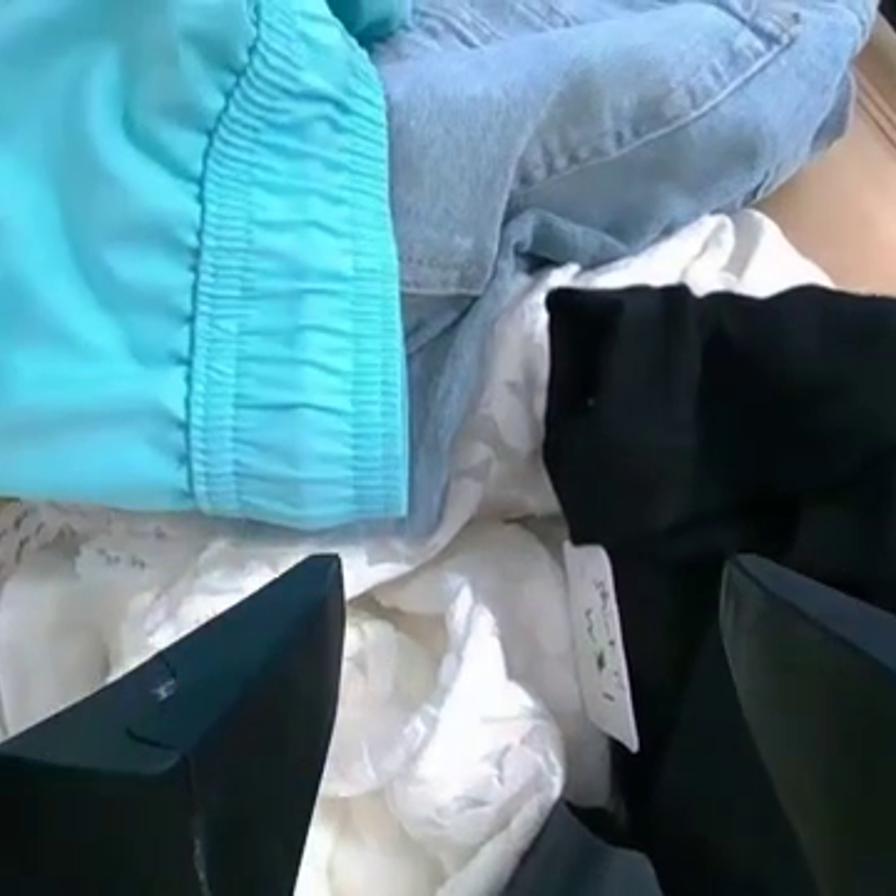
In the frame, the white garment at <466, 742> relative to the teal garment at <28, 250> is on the right.
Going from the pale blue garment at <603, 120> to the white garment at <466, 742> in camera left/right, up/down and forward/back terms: 3.5 cm left, 15.9 cm down and 0.7 cm back.
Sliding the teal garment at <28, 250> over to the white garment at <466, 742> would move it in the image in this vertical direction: down.
